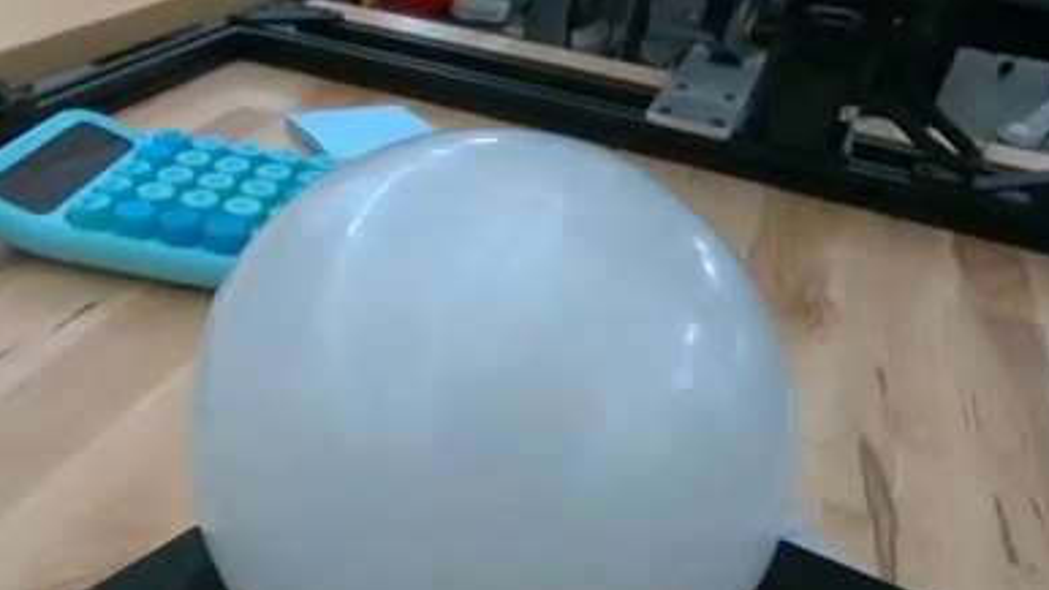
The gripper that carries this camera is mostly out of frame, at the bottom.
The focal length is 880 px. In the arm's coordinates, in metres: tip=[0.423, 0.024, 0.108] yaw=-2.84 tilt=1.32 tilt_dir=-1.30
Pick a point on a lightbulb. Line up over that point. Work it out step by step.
Lightbulb: at (495, 428)
Where the gripper would land: (476, 561)
Offset right in the picture ≈ -0.006 m (measured parallel to the ground, though from here the point appears right of the landing spot)
Offset up in the picture ≈ -0.021 m (measured parallel to the ground, though from here the point appears above the landing spot)
Picture right, in the arm's axes = (cos(yaw), sin(yaw)) = (cos(-2.84), sin(-2.84)) = (-0.955, -0.297)
Picture up, in the arm's axes = (-sin(yaw), cos(yaw)) = (0.297, -0.955)
Move = offset right × picture right + offset up × picture up = -0.006 × (-0.955, -0.297) + (-0.021) × (0.297, -0.955) = (-0.001, 0.022) m
Goal = tip + move = (0.423, 0.024) + (-0.001, 0.022) = (0.422, 0.046) m
Length of the move = √((-0.001)² + 0.022²) = 0.022 m
Lined up already (within 0.02 m)? 0.022 ≥ 0.02, so no
